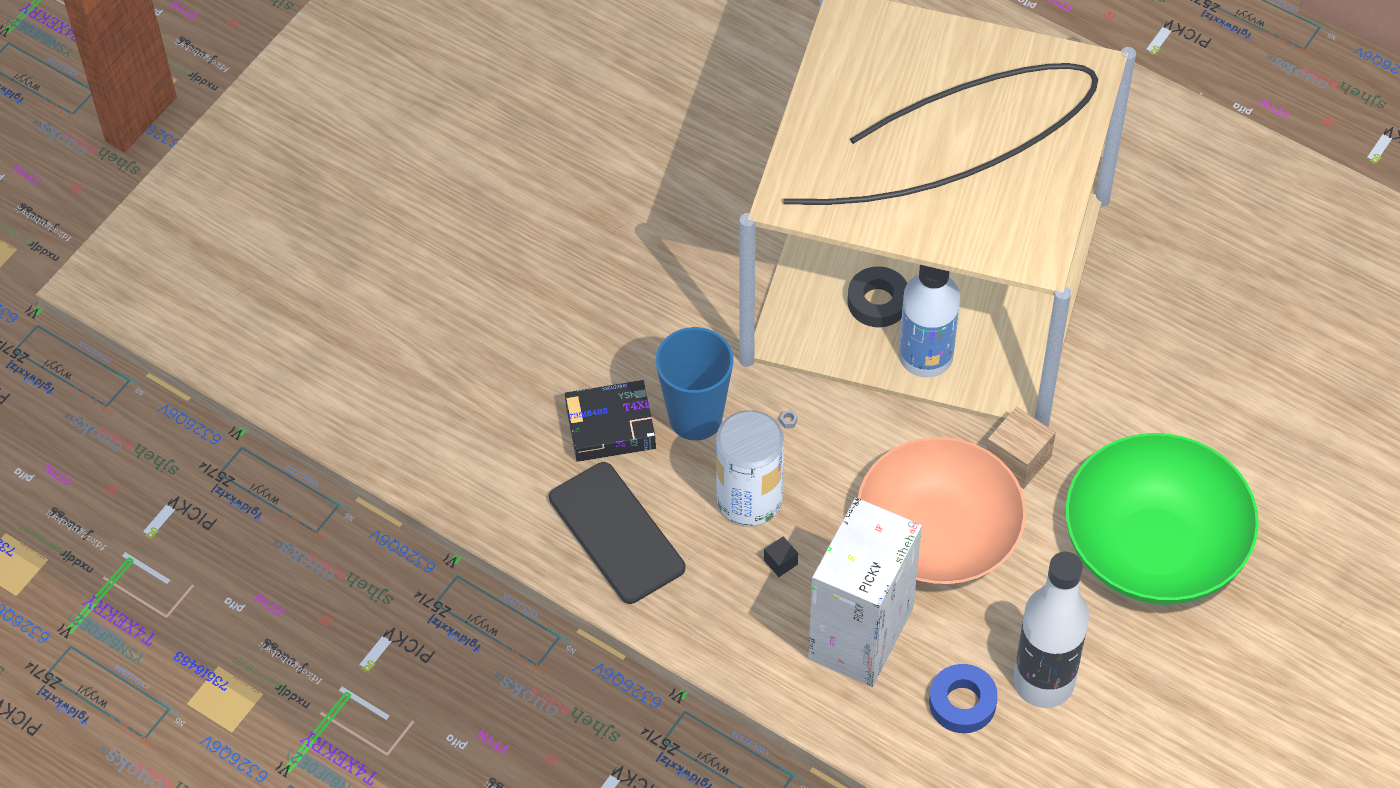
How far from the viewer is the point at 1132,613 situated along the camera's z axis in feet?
9.740

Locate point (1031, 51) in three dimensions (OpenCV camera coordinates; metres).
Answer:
(0.331, -0.342, 3.018)

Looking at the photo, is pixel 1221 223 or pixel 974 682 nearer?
pixel 974 682

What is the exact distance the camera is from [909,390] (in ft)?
10.163

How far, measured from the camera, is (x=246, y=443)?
399.4cm

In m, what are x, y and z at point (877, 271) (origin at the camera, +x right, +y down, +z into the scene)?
(0.185, -0.128, 3.153)

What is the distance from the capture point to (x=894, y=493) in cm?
303.0

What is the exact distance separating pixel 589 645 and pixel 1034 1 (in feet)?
3.986

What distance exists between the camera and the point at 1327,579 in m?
2.986

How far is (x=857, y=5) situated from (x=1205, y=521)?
625 millimetres

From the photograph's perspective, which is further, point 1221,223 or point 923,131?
point 1221,223

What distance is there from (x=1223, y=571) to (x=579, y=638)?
1105mm

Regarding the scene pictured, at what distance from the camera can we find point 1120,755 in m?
2.888

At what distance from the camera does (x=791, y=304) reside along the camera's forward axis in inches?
124.22

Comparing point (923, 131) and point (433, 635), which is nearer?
point (923, 131)

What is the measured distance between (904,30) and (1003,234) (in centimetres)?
26.5

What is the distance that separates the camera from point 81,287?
3.186 meters
